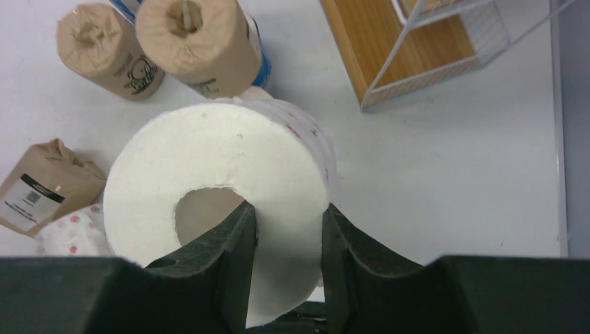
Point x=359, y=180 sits 47 centimetres from the camera.
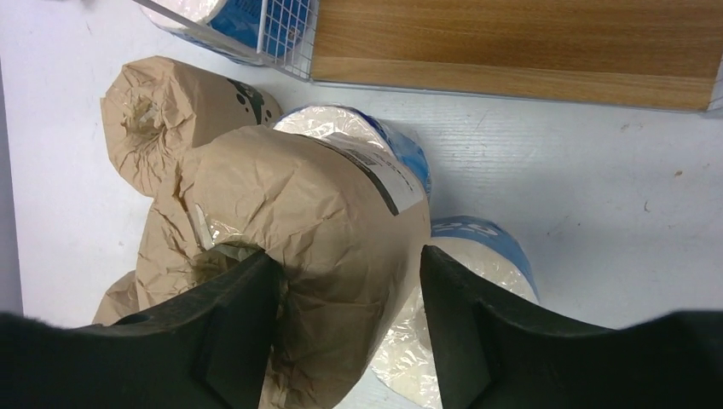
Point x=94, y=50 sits 45 centimetres from the camera.
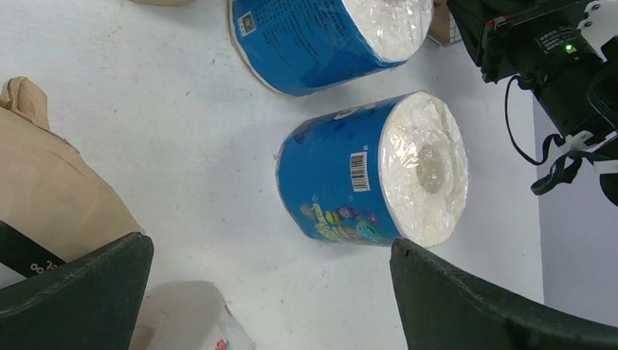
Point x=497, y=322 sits 8 centimetres from the camera.
